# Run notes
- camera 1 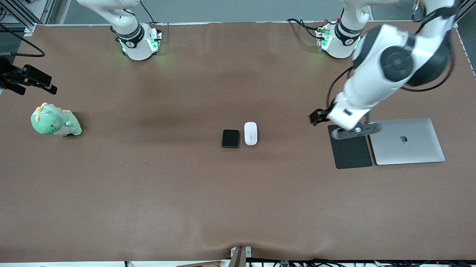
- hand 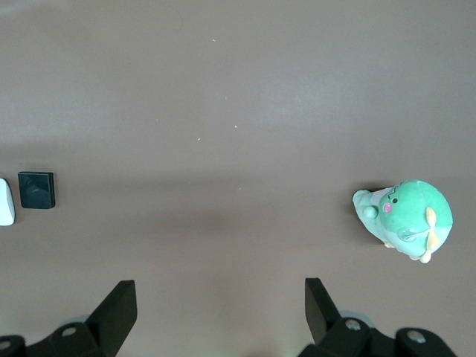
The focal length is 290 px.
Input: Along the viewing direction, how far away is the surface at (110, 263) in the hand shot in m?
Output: 0.680
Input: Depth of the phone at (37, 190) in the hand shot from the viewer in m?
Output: 0.638
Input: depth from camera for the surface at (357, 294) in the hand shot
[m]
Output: 0.649
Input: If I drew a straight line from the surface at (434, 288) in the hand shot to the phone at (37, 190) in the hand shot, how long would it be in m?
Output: 0.910
